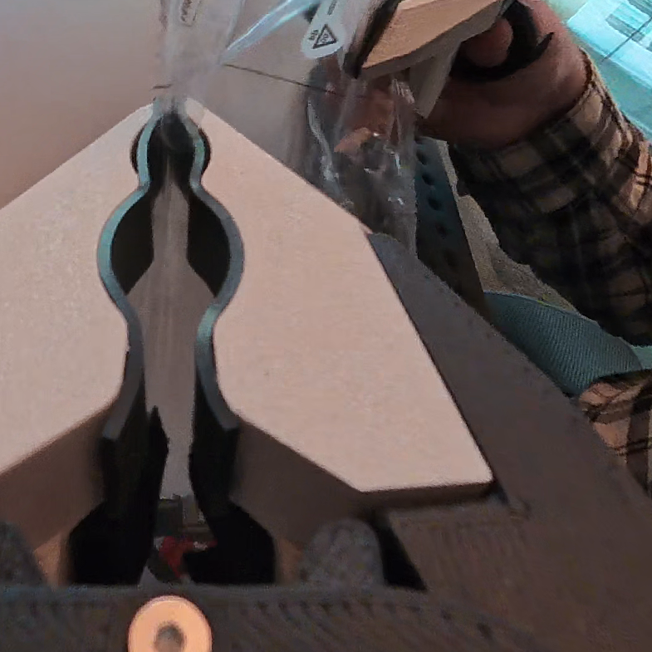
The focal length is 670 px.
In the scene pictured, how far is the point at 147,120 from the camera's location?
0.369 feet

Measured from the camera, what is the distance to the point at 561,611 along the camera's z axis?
6.7cm

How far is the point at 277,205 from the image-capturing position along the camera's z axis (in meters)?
0.10

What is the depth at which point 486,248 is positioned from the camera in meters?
1.13

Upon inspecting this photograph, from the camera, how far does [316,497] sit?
0.234 ft

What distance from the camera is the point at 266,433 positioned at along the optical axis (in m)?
0.07

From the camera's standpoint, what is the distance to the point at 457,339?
8.6 cm

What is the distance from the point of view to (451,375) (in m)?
0.08

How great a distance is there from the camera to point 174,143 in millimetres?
116
